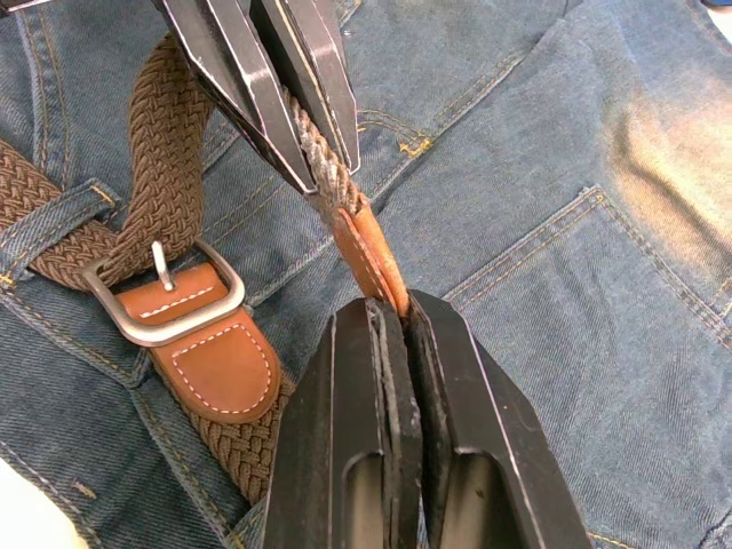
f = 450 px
Question: Depth estimate for the point at (466, 176), please.
Options: 42.2cm | 23.0cm
Answer: 23.0cm

Question: How much farther into the scene does the point at (667, 101) lie than the point at (293, 235)?
Options: 10.0cm | 6.2cm
Answer: 10.0cm

Question: So how far away from us is the point at (192, 283) in this picture?
Options: 10.9cm | 15.8cm | 22.9cm
Answer: 15.8cm

Question: I'd like the distance from the camera to the point at (58, 403).
Options: 15.3cm | 25.7cm
Answer: 15.3cm

